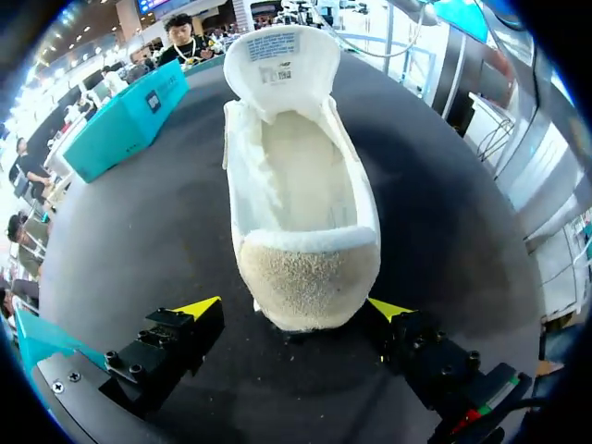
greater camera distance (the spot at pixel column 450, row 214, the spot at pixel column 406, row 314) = spot at pixel column 450, row 214
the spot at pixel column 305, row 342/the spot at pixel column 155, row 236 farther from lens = spot at pixel column 155, row 236
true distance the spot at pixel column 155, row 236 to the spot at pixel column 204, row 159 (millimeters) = 132
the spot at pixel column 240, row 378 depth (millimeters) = 125
